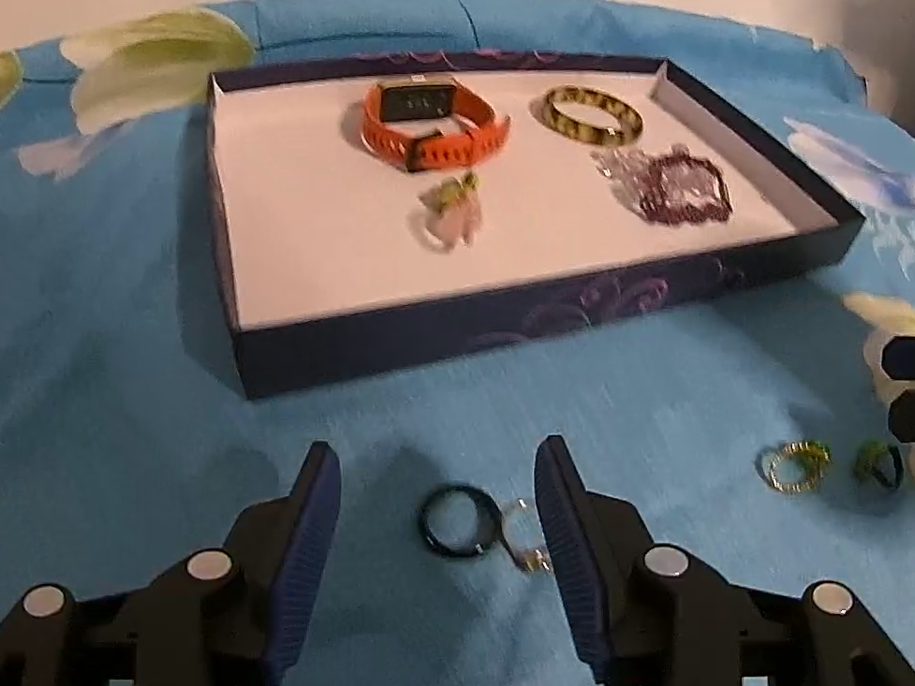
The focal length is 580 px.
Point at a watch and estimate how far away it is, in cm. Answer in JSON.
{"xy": [417, 99], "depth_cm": 28.6}
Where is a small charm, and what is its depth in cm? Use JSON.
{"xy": [453, 204], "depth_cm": 23.3}
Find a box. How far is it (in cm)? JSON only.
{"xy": [338, 284], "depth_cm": 20.4}
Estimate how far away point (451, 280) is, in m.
0.212
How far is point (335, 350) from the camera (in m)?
0.162
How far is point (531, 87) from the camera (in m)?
0.328
